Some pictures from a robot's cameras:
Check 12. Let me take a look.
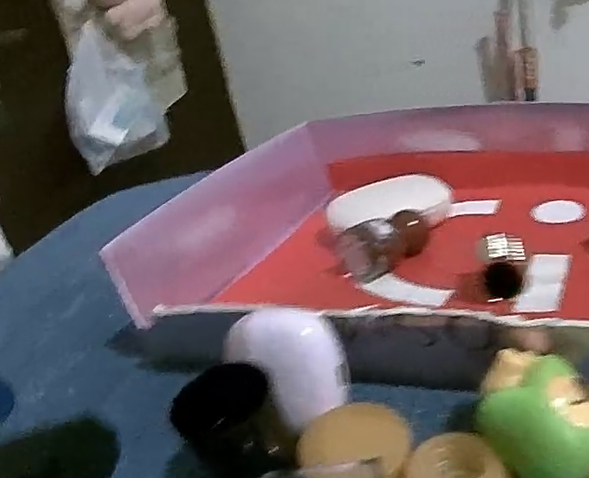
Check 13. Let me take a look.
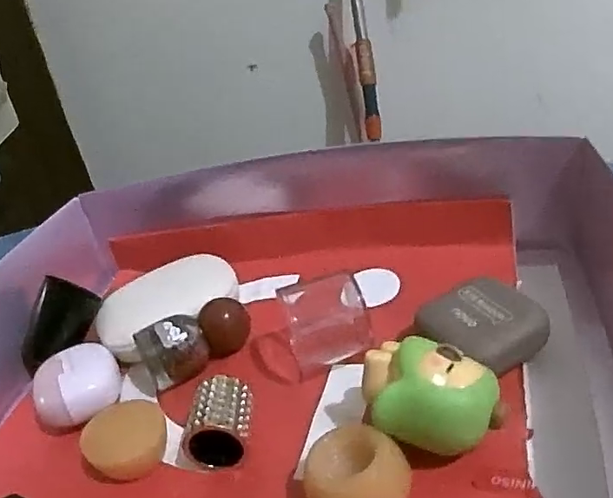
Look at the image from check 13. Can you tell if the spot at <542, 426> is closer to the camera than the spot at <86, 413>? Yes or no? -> Yes
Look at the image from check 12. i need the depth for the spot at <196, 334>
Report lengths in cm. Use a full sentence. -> Along the camera's viewing axis, the spot at <196, 334> is 24.5cm out.
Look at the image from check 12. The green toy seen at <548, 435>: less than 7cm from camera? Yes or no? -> No
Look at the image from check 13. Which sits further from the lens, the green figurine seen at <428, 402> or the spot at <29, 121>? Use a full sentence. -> In terms of distance to the camera, between the spot at <29, 121> and the green figurine seen at <428, 402> the larger belongs to the spot at <29, 121>.
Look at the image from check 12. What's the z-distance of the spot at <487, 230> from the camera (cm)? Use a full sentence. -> The z-distance from the camera to the spot at <487, 230> is 32.3cm.
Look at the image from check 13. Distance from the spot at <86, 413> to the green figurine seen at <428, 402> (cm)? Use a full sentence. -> Going straight from the green figurine seen at <428, 402> to the spot at <86, 413> covers 15.7cm.
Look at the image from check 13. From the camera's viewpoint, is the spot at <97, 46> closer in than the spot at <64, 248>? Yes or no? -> No
